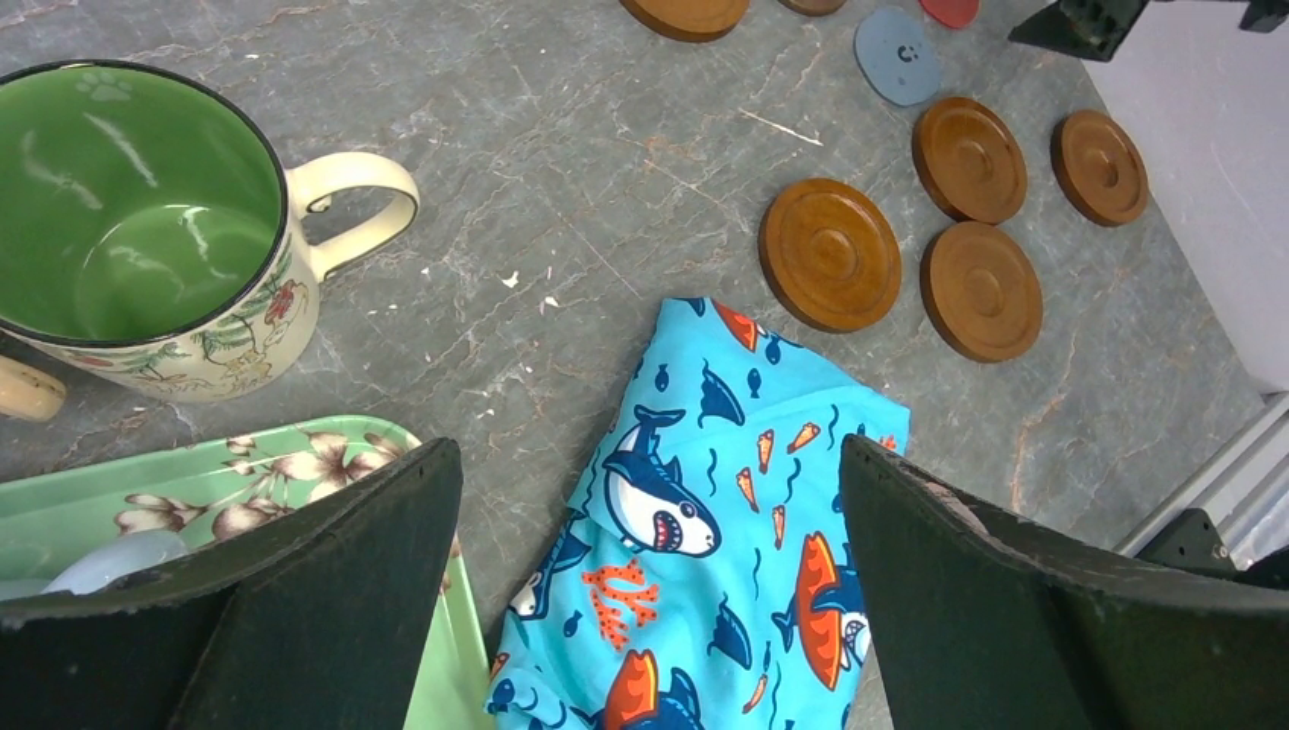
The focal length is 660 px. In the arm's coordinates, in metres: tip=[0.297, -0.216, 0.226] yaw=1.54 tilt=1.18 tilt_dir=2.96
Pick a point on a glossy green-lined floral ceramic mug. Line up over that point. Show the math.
Glossy green-lined floral ceramic mug: pixel (163, 269)
Going straight down, the gripper lands at: (509, 506)
Offset right in the image: about -0.167 m
Offset up in the image: about 0.104 m
Image right, in the arm's axes = (cos(yaw), sin(yaw)) = (cos(1.54), sin(1.54)) = (0.031, 1.000)
Image up, in the arm's axes = (-sin(yaw), cos(yaw)) = (-1.000, 0.031)
Move = offset right * image right + offset up * image up = -0.167 * (0.031, 1.000) + 0.104 * (-1.000, 0.031) = (-0.109, -0.164) m
Goal = tip + move = (0.297, -0.216) + (-0.109, -0.164) = (0.188, -0.380) m
Length of the move = sqrt((-0.109)^2 + (-0.164)^2) = 0.197 m
Lined up to begin with (within 0.02 m)? 0.197 >= 0.02, so no
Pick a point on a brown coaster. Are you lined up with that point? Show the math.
Brown coaster: pixel (830, 250)
Going straight down, the gripper lands at: (509, 506)
Offset right in the image: about 0.207 m
Offset up in the image: about 0.173 m
Image right, in the arm's axes = (cos(yaw), sin(yaw)) = (cos(1.54), sin(1.54)) = (0.031, 1.000)
Image up, in the arm's axes = (-sin(yaw), cos(yaw)) = (-1.000, 0.031)
Move = offset right * image right + offset up * image up = 0.207 * (0.031, 1.000) + 0.173 * (-1.000, 0.031) = (-0.167, 0.212) m
Goal = tip + move = (0.297, -0.216) + (-0.167, 0.212) = (0.130, -0.004) m
Length of the move = sqrt((-0.167)^2 + 0.212^2) = 0.270 m
Lined up (within 0.02 m)? 0.270 >= 0.02, so no
